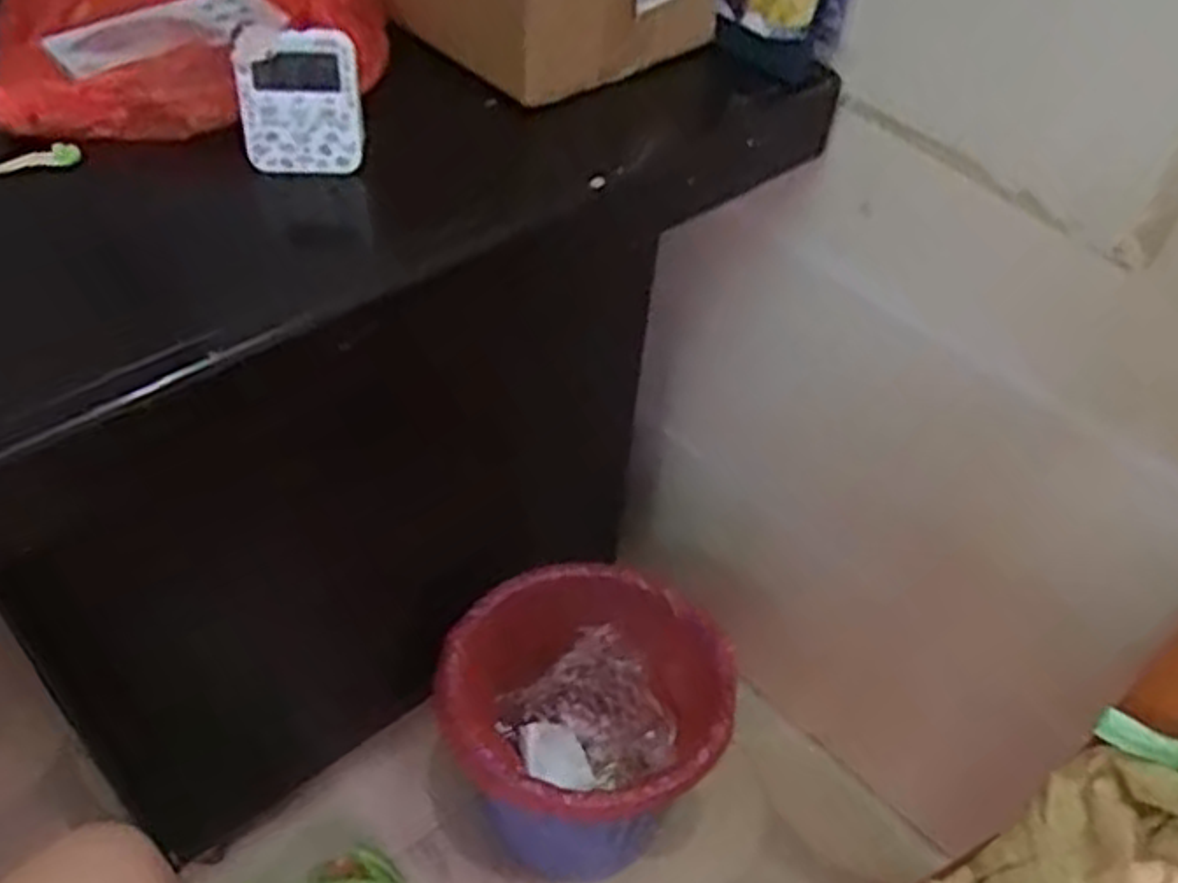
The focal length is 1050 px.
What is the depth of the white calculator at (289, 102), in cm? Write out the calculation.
Endpoints: (298, 29), (298, 177)
True span ≈ 9.3 cm
Span in the image = 177 − 29 = 148 px
Depth = focal length × true span / span in the image = 1050 × 9.3 / 148 = 66.0 cm
